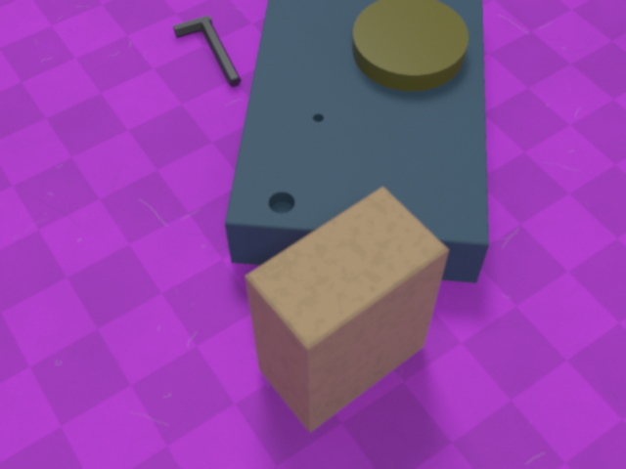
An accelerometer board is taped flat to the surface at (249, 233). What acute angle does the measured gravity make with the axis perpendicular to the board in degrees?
90
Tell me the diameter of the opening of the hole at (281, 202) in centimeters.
0.9
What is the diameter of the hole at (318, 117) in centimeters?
0.4
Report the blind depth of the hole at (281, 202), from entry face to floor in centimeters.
0.6
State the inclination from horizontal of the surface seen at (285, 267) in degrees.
0
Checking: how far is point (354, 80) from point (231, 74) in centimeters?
5.8
